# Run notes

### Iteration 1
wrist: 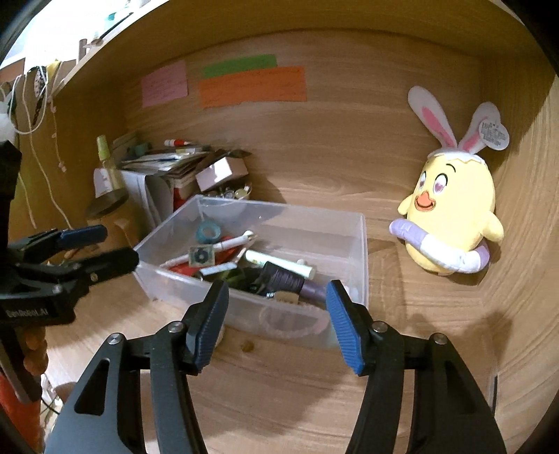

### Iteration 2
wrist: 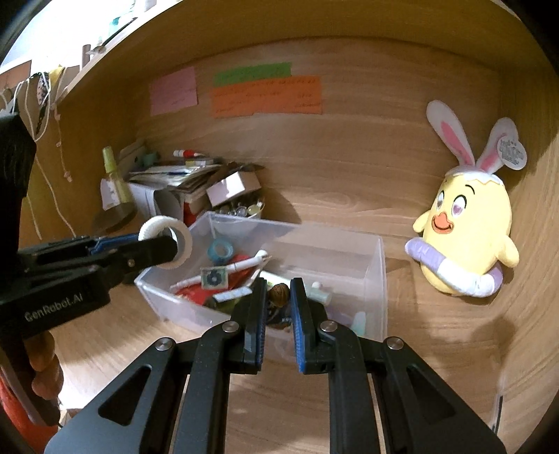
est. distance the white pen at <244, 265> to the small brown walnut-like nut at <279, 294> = 17.2 cm
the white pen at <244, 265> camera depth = 28.5 cm
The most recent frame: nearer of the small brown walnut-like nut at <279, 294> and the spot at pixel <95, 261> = The spot at pixel <95, 261>
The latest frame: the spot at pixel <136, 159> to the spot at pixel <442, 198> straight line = 59.9 cm
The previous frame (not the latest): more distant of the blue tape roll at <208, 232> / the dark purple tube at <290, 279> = The blue tape roll
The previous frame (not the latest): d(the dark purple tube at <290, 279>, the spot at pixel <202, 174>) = 25.6 cm
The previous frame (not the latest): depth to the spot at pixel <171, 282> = 20.0 cm
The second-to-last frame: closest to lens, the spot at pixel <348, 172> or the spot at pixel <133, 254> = The spot at pixel <133, 254>
